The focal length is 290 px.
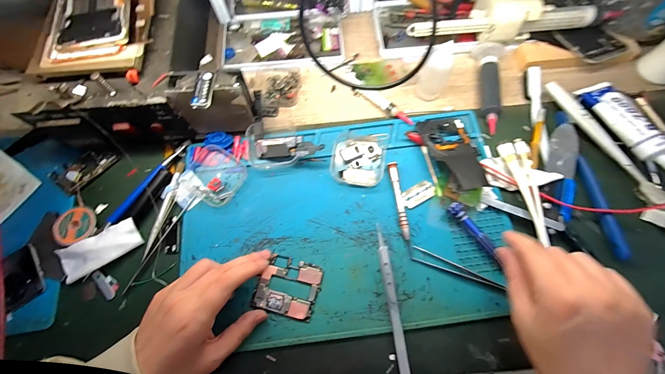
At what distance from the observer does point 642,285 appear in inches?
12.82

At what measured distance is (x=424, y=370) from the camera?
0.947ft

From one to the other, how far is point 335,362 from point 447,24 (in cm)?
44.2

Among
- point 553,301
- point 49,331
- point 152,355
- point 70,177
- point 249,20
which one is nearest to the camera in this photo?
point 553,301

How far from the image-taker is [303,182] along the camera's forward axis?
36.8cm

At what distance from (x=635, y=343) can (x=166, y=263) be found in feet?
1.378

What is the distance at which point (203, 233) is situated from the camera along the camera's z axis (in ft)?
1.137

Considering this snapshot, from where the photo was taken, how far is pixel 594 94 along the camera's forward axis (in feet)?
1.242

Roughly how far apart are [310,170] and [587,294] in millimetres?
284

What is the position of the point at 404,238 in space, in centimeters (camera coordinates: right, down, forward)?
(8.2, 5.9, 33.4)

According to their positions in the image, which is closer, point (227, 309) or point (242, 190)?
point (227, 309)

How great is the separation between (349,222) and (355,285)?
7.0cm

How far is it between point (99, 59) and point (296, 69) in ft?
0.745

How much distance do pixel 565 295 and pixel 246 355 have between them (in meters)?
0.287

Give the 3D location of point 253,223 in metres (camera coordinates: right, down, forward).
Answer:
(-0.094, 0.043, 0.350)

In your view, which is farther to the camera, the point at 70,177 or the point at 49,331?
the point at 70,177

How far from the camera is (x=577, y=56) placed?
401 mm

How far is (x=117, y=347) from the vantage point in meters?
0.278

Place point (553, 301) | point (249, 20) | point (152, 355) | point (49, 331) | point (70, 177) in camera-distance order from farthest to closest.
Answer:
point (249, 20), point (70, 177), point (49, 331), point (152, 355), point (553, 301)

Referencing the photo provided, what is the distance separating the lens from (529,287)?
24.2cm

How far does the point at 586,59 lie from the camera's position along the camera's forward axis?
1.312ft

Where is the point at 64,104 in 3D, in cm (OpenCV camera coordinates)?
(-28.5, -8.8, 31.3)

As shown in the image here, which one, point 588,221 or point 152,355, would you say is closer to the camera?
point 152,355
